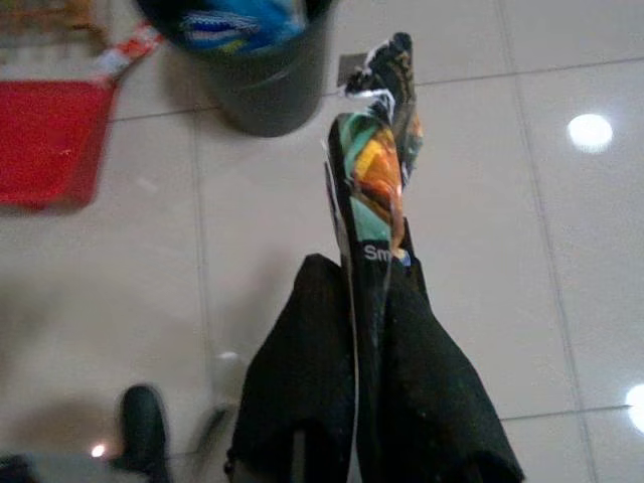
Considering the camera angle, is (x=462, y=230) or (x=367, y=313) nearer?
(x=367, y=313)

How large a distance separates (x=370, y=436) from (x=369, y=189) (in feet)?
0.16

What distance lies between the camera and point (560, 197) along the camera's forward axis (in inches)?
26.52

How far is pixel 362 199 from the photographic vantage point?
0.09 meters

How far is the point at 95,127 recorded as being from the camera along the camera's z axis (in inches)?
26.96

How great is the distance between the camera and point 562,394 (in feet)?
2.06

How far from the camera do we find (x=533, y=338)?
0.64 meters

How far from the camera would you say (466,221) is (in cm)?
66.8

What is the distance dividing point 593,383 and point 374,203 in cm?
71.9

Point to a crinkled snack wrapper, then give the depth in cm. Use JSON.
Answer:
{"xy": [377, 162], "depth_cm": 9.4}

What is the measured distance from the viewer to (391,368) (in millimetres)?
64

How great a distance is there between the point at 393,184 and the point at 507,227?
2.094 feet

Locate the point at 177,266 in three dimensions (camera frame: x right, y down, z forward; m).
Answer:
(-0.243, 0.048, 0.682)

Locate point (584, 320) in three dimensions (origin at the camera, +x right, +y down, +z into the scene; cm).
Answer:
(42.1, 13.2, 64.1)

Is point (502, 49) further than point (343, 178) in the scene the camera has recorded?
Yes

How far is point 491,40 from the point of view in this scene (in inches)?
28.42

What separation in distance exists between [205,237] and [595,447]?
69.7 cm

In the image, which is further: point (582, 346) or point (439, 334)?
point (582, 346)
